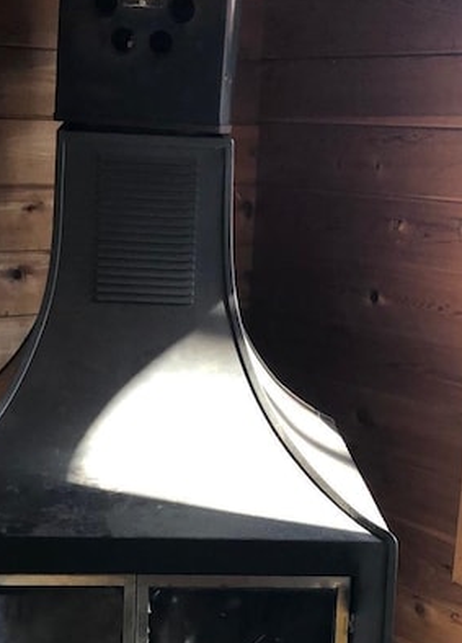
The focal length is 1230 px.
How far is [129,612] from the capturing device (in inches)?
64.3

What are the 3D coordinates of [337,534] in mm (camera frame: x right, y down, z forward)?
(142, 285, 1644)

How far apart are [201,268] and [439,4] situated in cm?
70

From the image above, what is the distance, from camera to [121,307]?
184cm

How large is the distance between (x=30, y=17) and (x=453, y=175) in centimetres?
81

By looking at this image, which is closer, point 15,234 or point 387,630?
point 387,630

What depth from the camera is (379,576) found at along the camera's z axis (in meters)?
1.66

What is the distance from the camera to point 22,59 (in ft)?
7.40

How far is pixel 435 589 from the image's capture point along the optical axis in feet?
7.52

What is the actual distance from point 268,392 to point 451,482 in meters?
0.54

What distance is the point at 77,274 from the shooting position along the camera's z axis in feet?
6.04

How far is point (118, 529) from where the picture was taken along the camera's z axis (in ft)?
5.25

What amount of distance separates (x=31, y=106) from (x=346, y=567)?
1094mm

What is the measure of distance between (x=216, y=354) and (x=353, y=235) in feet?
2.14

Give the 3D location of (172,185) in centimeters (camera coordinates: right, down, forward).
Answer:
(-9, -21, 187)

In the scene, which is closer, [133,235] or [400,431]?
[133,235]

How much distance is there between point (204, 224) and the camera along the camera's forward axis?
6.16 ft

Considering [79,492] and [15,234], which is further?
[15,234]

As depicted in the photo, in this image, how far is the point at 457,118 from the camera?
7.14ft

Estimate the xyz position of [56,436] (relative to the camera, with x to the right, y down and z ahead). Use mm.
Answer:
(-249, 164, 1735)

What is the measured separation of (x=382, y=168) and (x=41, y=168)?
2.09 feet
